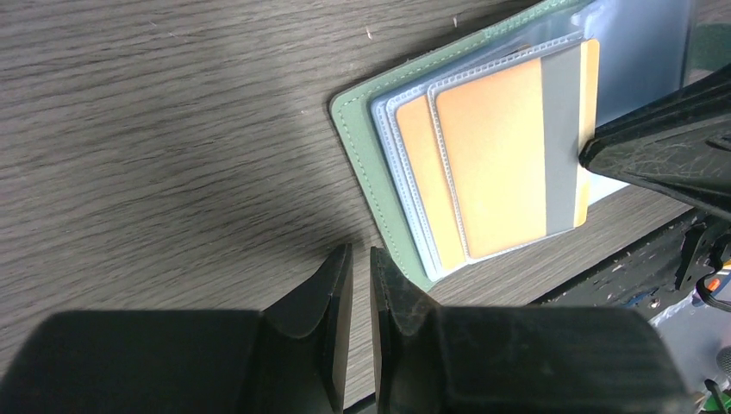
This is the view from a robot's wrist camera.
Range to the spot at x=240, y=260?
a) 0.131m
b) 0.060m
a) 0.131m

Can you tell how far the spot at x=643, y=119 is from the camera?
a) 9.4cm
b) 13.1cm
b) 13.1cm

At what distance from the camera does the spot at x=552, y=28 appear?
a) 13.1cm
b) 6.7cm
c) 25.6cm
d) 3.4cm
a) 13.1cm

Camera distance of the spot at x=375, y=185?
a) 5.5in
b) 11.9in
a) 5.5in

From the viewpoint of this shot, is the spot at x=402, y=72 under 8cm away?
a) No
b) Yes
a) No

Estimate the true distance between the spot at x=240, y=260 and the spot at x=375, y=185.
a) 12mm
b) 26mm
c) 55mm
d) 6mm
c) 55mm

